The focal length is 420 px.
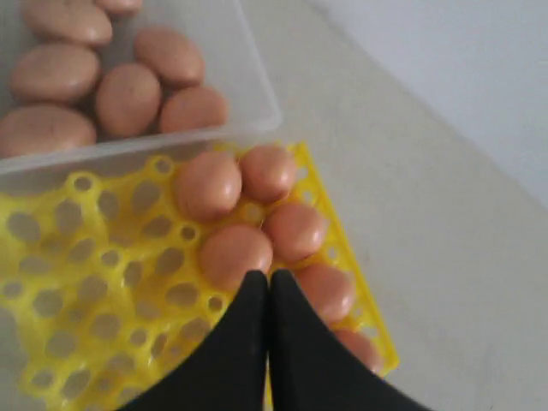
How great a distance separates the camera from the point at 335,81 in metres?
0.439

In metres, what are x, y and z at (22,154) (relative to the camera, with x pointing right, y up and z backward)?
(-0.142, 0.019, -0.243)

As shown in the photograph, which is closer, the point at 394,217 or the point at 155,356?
the point at 155,356

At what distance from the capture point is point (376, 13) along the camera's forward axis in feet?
1.446

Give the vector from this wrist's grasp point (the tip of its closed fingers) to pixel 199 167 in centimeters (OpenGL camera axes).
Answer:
(-4.5, 4.4, -14.4)

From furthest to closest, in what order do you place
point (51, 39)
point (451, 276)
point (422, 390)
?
point (451, 276) → point (422, 390) → point (51, 39)

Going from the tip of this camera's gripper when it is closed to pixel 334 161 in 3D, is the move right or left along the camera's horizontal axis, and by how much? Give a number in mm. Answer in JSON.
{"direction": "right", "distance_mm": 60}

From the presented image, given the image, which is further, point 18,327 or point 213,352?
point 18,327

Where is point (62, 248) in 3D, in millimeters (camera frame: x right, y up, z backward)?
(-128, -38, -260)

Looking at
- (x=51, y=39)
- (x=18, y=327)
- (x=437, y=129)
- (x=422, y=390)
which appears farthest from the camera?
(x=437, y=129)

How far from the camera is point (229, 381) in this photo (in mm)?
67

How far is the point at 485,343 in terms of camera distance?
1.343 feet

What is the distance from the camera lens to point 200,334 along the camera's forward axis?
26.8 cm

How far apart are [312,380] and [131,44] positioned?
0.335 m

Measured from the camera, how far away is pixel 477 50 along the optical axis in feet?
1.371

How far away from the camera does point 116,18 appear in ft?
1.064

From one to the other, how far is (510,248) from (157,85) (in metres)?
0.409

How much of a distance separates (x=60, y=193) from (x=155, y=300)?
0.285 feet

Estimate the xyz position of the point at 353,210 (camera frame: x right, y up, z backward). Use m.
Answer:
(0.075, -0.021, -0.393)

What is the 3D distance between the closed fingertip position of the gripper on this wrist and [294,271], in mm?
178

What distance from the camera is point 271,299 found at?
0.326 ft

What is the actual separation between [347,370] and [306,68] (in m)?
0.387

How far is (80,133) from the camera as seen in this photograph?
259 mm

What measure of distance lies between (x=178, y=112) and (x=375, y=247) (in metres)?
0.215

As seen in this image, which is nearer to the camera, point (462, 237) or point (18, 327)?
point (18, 327)

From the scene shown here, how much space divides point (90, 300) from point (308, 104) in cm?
26.0

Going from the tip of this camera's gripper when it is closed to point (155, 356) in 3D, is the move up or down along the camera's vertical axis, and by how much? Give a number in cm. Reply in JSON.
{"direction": "down", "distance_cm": 7.1}
